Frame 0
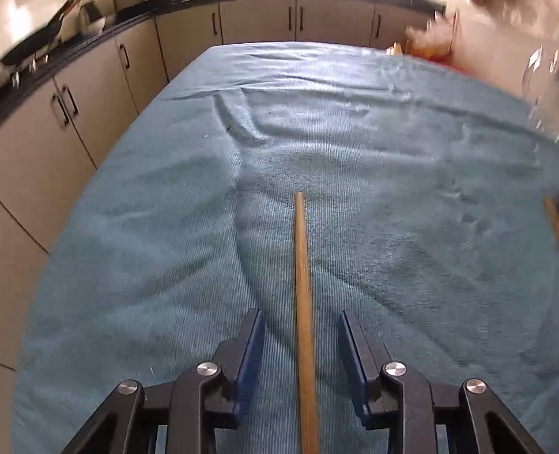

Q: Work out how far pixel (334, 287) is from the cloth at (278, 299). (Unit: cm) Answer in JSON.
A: {"answer_cm": 2.9}
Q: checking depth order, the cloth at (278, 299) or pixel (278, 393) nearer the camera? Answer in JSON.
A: {"answer": "pixel (278, 393)"}
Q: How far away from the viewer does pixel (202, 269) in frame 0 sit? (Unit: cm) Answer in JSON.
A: {"answer_cm": 14.4}
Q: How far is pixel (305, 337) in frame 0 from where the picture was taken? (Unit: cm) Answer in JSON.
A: {"answer_cm": 11.6}
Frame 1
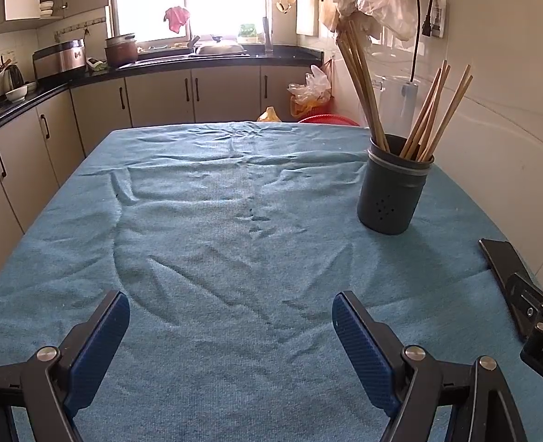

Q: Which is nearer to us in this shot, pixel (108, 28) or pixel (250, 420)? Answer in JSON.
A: {"answer": "pixel (250, 420)"}
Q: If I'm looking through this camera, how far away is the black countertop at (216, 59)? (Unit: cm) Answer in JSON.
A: {"answer_cm": 128.7}
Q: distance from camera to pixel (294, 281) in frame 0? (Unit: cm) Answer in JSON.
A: {"answer_cm": 13.8}
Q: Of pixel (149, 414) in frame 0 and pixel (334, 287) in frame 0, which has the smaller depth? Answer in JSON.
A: {"answer": "pixel (149, 414) in frame 0"}
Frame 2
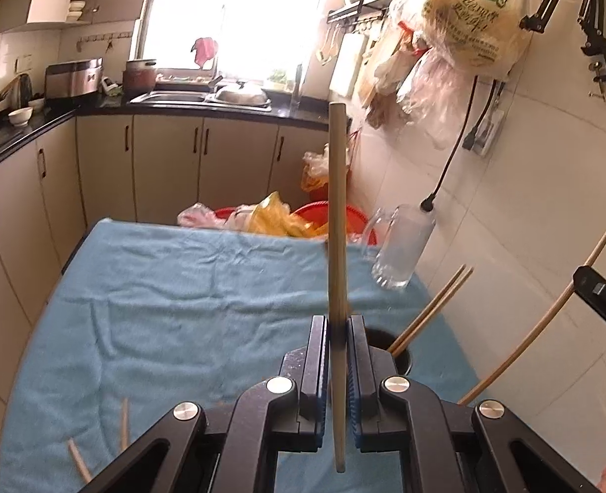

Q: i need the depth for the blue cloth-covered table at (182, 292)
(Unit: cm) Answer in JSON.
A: {"answer_cm": 46.6}
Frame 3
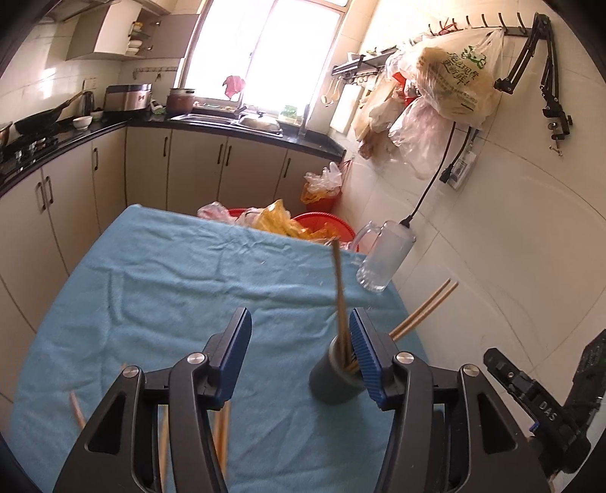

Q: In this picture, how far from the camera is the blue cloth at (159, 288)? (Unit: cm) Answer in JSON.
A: {"answer_cm": 33.6}
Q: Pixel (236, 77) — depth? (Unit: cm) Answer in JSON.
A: {"answer_cm": 124.8}
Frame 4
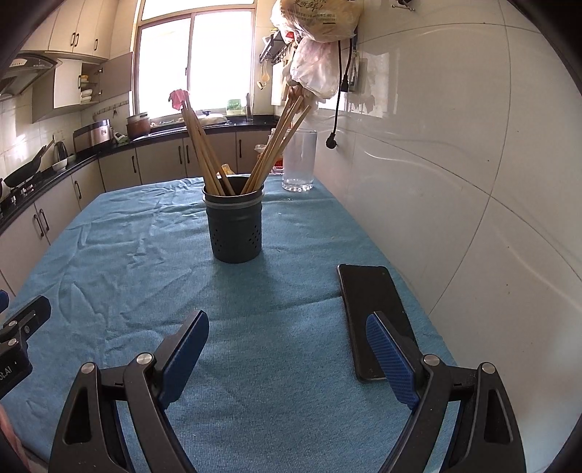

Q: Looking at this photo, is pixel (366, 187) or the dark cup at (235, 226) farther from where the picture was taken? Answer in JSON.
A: {"answer": "pixel (366, 187)"}
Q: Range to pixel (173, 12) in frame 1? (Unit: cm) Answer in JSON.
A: {"answer_cm": 133.4}
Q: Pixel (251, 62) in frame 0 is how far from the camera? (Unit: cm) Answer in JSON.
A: {"answer_cm": 33.2}
